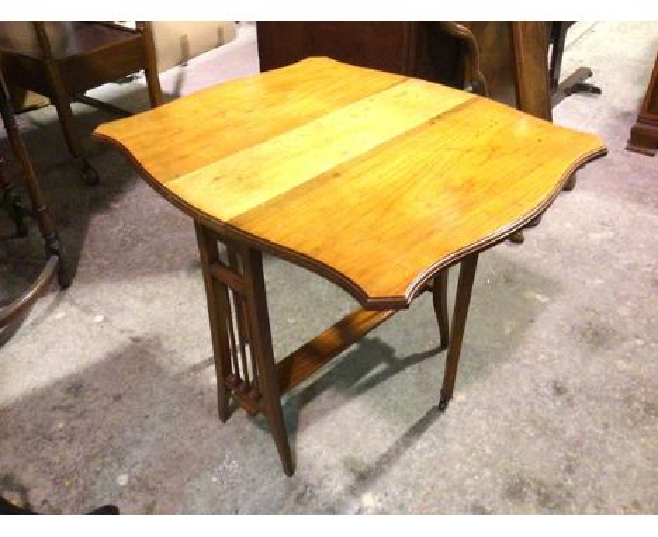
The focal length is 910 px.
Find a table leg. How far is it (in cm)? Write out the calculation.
Position in the image: (241, 335)
Endpoints: (215, 234), (286, 473)
Span in the image = √((286 - 215)² + (473 - 234)²) = 249 px
Actual span ≈ 50.0 cm
Depth = focal length · actual span / span in the image = 910 · 50.0 / 249 = 182.7 cm
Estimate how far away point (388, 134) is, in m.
1.760
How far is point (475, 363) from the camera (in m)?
2.189
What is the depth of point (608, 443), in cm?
197.9
